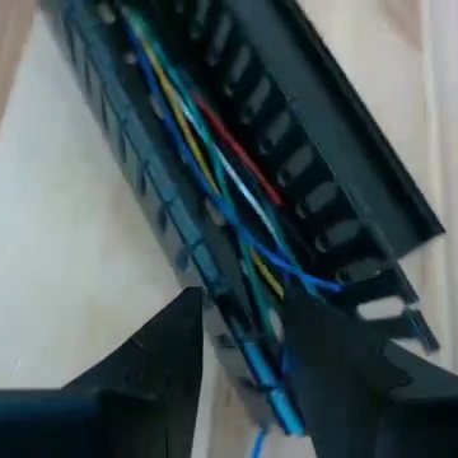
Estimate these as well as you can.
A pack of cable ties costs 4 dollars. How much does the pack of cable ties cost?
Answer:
The pack of cable ties costs 4 dollars.
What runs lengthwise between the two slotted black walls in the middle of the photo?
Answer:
Several coloured wires
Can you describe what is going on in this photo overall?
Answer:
A black slotted wiring duct lies diagonally on a pale wooden surface, with blue, green, yellow, red and white wires inside it. Two dark gripper fingers reach in from the bottom edge, close to the duct. The image is somewhat blurry.
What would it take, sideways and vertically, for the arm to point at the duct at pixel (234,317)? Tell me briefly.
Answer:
I'd say 0.001 meters left and 0.016 meters down.
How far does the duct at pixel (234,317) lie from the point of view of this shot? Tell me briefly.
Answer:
It's about 0.133 meters away.
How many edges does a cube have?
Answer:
A cube has 12 edges.
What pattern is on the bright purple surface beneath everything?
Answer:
The surface isn't purple; it's pale wood
